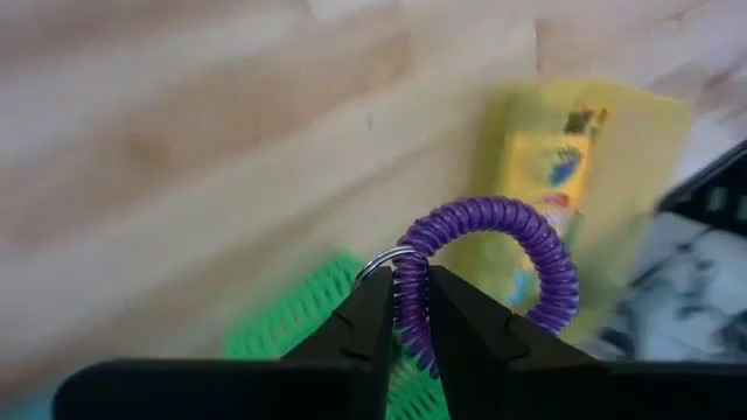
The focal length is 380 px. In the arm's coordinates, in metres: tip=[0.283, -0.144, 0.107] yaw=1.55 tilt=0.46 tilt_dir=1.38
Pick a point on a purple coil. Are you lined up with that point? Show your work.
Purple coil: pixel (475, 214)
Spot straight below the gripper: (411, 279)
Offset right in the picture ~ 0.021 m
Offset up in the picture ~ 0.017 m
Picture right, in the arm's axes = (cos(yaw), sin(yaw)) = (cos(1.55), sin(1.55)) = (0.021, 1.000)
Picture up, in the arm's axes = (-sin(yaw), cos(yaw)) = (-1.000, 0.021)
Move = offset right * picture right + offset up * picture up = 0.021 * (0.021, 1.000) + 0.017 * (-1.000, 0.021) = (-0.017, 0.021) m
Target = tip + move = (0.283, -0.144) + (-0.017, 0.021) = (0.266, -0.123) m
Distance to move = sqrt((-0.017)**2 + 0.021**2) = 0.027 m
Lined up (within 0.02 m)? 0.027 >= 0.02, so no
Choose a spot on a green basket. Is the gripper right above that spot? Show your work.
Green basket: pixel (312, 298)
Spot straight below the gripper: (411, 279)
Offset right in the picture ~ -0.007 m
Offset up in the picture ~ -0.068 m
Picture right, in the arm's axes = (cos(yaw), sin(yaw)) = (cos(1.55), sin(1.55)) = (0.021, 1.000)
Picture up, in the arm's axes = (-sin(yaw), cos(yaw)) = (-1.000, 0.021)
Move = offset right * picture right + offset up * picture up = -0.007 * (0.021, 1.000) + (-0.068) * (-1.000, 0.021) = (0.068, -0.008) m
Target = tip + move = (0.283, -0.144) + (0.068, -0.008) = (0.351, -0.152) m
Distance to move = sqrt(0.068**2 + (-0.008)**2) = 0.068 m
Lined up (within 0.02 m)? 0.068 >= 0.02, so no
